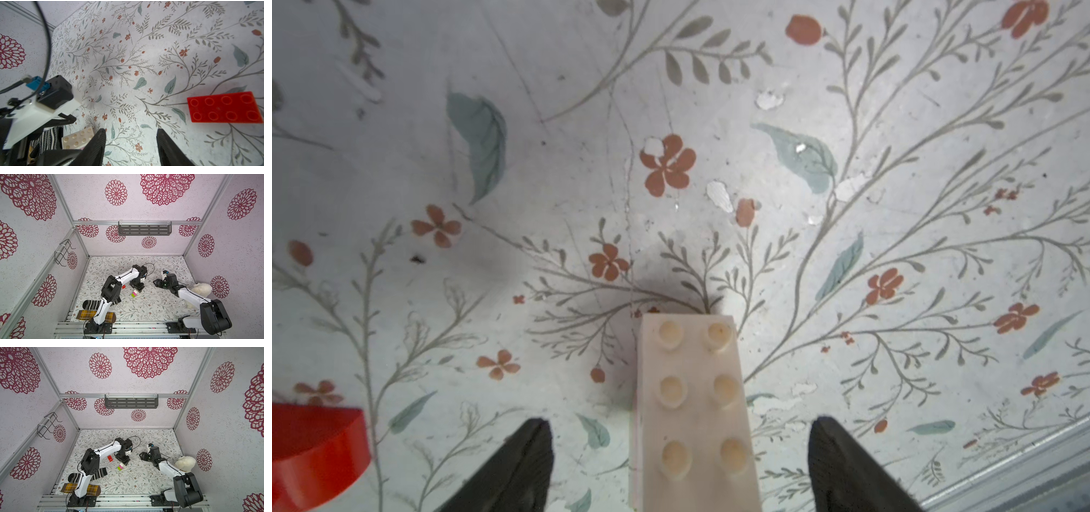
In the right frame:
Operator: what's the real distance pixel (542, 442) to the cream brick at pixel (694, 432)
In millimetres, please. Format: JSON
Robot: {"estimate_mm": 41}
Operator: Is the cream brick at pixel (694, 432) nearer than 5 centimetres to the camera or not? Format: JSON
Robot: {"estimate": false}
